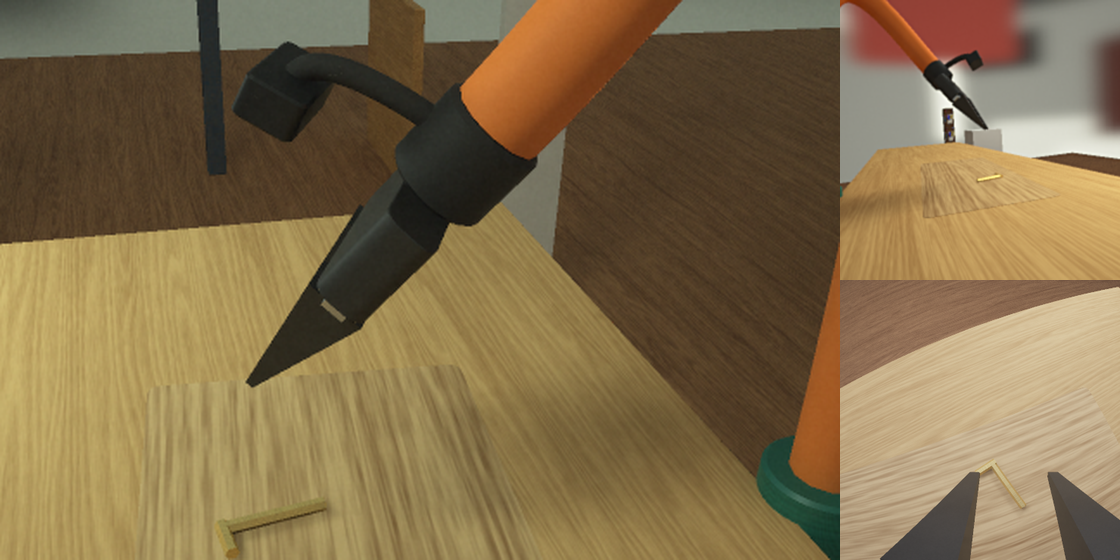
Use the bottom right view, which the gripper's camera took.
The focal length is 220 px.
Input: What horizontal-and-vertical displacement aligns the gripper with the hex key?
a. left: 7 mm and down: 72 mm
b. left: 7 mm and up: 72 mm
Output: a. left: 7 mm and down: 72 mm
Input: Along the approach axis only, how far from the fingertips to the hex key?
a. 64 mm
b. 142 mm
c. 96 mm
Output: c. 96 mm
